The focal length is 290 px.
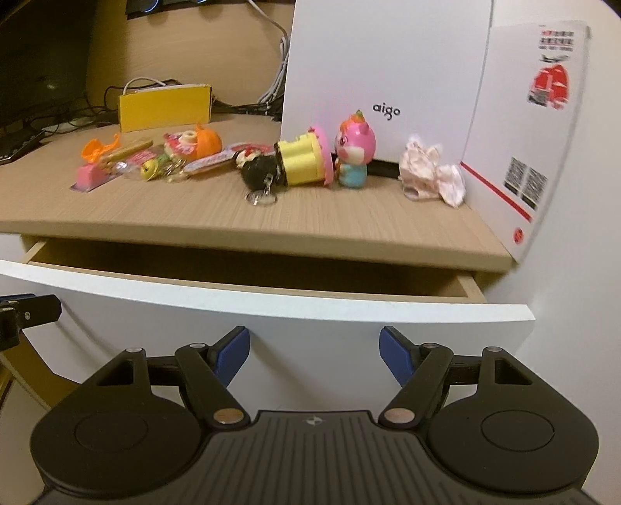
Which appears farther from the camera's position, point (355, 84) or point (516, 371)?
point (355, 84)

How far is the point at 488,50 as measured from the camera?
0.650ft

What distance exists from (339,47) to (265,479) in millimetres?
296

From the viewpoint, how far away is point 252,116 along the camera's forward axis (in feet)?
1.797

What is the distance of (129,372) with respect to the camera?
71mm

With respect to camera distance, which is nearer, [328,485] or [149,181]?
[328,485]

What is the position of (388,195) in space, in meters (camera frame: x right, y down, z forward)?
(0.066, -0.064, 0.255)

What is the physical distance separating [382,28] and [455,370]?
0.924 ft

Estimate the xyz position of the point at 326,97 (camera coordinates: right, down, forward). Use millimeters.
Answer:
(10, -158, 242)

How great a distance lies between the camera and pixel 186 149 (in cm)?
24.8

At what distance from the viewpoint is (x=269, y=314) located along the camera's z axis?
0.397 ft

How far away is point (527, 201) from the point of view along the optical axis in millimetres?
180

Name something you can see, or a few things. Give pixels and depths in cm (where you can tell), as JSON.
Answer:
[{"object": "shallow wooden drawer", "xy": [248, 272]}, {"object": "pink cartoon figurine", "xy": [355, 150], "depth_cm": 23.1}]

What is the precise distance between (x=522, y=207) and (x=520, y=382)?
177 mm

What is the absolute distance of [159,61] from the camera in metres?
0.477

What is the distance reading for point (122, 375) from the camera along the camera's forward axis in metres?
0.069

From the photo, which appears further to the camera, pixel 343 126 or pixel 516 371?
pixel 343 126

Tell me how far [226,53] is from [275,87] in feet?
0.489
